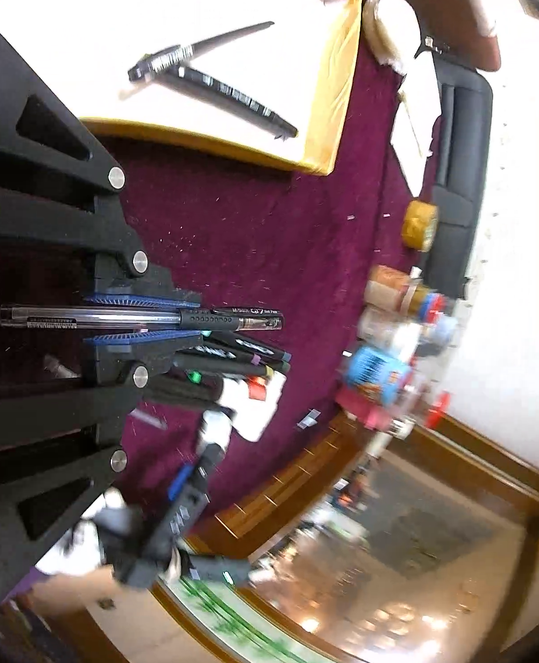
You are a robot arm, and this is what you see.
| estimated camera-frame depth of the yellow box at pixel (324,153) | 19.1 centimetres |
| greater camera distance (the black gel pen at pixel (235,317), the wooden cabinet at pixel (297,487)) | The wooden cabinet |
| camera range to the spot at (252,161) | 17.5 centimetres |
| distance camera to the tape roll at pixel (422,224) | 45.5 centimetres |
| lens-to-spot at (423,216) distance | 45.2 centimetres |
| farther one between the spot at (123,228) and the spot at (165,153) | The spot at (165,153) |
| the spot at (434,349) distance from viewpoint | 142.7 centimetres |
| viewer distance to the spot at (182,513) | 17.0 centimetres |
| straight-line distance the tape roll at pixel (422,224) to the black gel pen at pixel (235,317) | 49.5 centimetres |
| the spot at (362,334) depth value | 51.4 centimetres |
